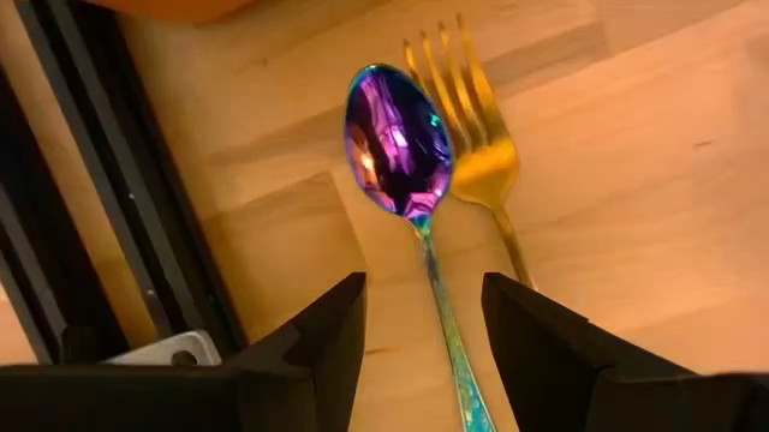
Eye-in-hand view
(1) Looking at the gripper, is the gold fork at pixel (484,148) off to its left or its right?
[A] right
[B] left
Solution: A
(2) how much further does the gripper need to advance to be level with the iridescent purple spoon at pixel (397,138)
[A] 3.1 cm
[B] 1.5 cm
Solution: B
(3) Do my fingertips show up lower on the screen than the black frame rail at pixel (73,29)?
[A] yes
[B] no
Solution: A
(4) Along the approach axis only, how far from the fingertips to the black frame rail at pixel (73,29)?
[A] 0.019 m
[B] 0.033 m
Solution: B
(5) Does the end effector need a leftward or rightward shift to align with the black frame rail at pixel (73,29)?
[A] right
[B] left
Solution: B
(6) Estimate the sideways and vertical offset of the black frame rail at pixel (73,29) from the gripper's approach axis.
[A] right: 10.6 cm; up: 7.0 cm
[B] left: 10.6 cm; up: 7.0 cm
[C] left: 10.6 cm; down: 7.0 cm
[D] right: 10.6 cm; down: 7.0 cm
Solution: B
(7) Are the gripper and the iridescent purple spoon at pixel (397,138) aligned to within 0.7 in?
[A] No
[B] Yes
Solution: A
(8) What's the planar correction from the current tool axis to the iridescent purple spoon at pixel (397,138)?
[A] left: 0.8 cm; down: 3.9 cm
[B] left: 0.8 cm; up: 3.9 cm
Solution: B
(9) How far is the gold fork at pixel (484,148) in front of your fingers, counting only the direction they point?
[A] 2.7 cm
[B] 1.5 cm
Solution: A
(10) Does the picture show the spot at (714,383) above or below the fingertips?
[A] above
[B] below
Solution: B
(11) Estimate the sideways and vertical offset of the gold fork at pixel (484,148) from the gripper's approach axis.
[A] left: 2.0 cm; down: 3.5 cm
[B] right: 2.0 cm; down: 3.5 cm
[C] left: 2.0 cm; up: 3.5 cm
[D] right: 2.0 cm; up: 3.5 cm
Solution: D
